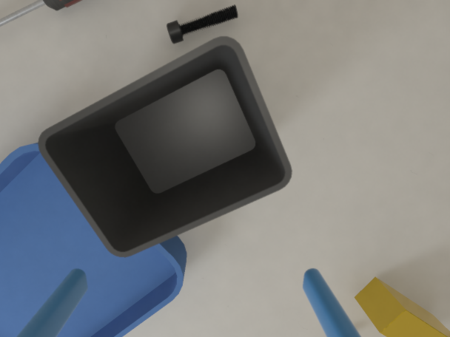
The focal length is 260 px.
To center the bin at [169, 150] on the tool axis, the gripper moves 3 cm to the left and 3 cm up.
Relative to where the gripper currently aims, the block at [403, 320] lies 15 cm to the right and 10 cm down.
The gripper is lined up with the screwdriver at [25, 11] once it moves 11 cm to the left and 12 cm up.
Centering the claw on point [229, 12] means moving it 2 cm to the right and 12 cm up.
Before approaching point [165, 77], the arm must first move 1 cm to the left and 7 cm up.
Per the wrist feed, pointing the jaws at the bolt at [200, 24] needs a move up.
